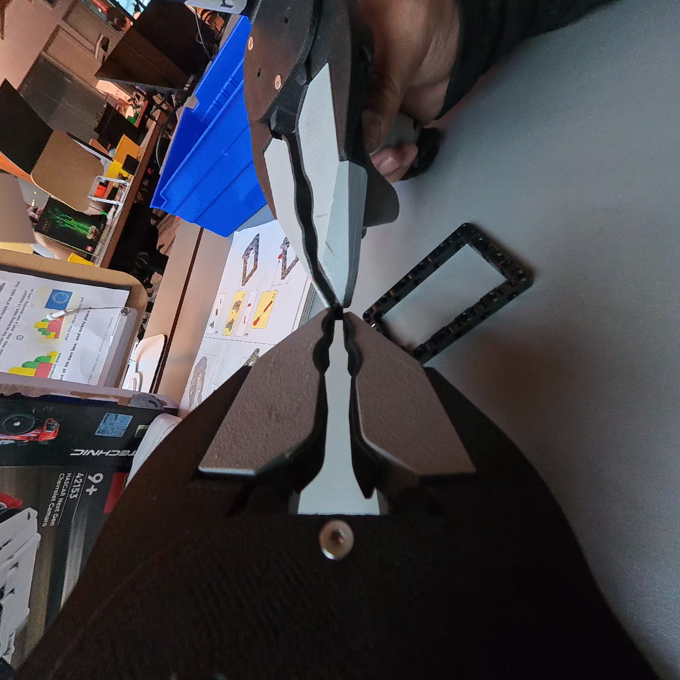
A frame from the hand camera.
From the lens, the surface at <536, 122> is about 16.9 cm away.
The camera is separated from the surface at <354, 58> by 11.1 cm.
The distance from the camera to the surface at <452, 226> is 18.5 cm.
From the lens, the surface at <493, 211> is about 17.0 cm away.
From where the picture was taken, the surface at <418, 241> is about 20.0 cm away.
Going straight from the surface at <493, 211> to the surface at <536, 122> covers 5.7 cm.
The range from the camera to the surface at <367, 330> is 11.6 cm.
